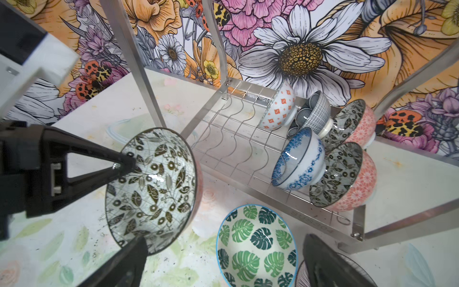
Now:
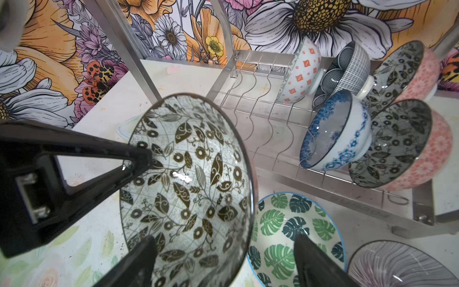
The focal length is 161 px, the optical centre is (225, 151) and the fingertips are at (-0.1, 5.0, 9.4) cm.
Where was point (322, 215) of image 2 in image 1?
[283, 227]
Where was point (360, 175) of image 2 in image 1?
[317, 197]
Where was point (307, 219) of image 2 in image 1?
[271, 230]
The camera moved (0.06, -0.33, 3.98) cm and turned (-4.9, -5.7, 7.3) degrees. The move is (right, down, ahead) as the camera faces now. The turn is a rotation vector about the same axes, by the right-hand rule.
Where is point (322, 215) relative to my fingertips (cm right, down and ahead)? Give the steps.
In image 1: (283, 227)
Lens distortion: small
Corrected for the turn = (283, 227) rotated by (4.9, 5.7, -7.3) degrees = (308, 205)
Disparity in x = 308 - 322 = -14 px
Pixels from centre = 308 - 225 = 83 px
Depth = (focal length × move right - pixels from centre × move ahead) / disparity = (161 × 0.06 - 83 × 3.98) / (-14) = (9.66 - 330.34) / (-14) = -320.68 / (-14) = 22.9 cm
Right of the camera ≈ 14.0 cm
Down from the camera ≈ 8.5 cm
Offset = (right, down, depth) - fingertips = (14.0, 8.5, 22.9) - (-0.1, 5.0, 9.4) = (14.1, 3.5, 13.5) cm
Between the fingers? no
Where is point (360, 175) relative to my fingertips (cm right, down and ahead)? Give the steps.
In image 1: (317, 197)
Lens distortion: small
Corrected for the turn = (317, 197) rotated by (4.9, 5.7, -7.3) degrees = (342, 171)
Disparity in x = 342 - 360 = -18 px
Pixels from centre = 342 - 225 = 117 px
Depth = (focal length × move right - pixels from centre × move ahead) / disparity = (161 × 0.06 - 117 × 3.98) / (-18) = (9.66 - 465.66) / (-18) = -456 / (-18) = 25.3 cm
Right of the camera ≈ 21.4 cm
Down from the camera ≈ 3.5 cm
Offset = (right, down, depth) - fingertips = (21.4, 3.5, 25.3) - (-0.1, 5.0, 9.4) = (21.5, -1.5, 15.9) cm
Between the fingers? no
